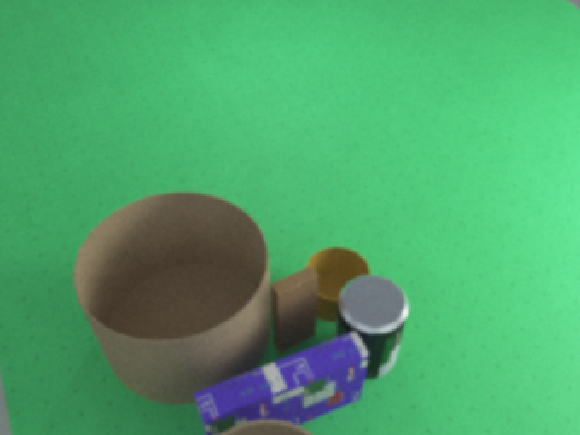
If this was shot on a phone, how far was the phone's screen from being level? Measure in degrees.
42°
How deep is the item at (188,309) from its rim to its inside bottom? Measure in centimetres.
13.1 cm
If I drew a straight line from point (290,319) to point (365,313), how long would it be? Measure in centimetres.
9.4 cm
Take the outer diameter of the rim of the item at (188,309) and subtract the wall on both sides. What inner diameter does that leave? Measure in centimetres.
19.3 cm
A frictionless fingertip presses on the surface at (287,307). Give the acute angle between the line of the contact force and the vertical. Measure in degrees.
90°
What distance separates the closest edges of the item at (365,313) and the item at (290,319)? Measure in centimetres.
2.6 cm
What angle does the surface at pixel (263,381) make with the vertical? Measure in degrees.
90°
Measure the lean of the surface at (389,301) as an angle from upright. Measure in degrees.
90°
